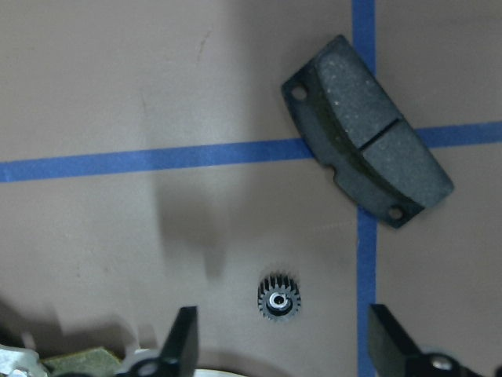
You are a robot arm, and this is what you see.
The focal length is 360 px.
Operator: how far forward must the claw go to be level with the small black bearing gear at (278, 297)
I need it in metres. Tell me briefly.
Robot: 0.024 metres or so.
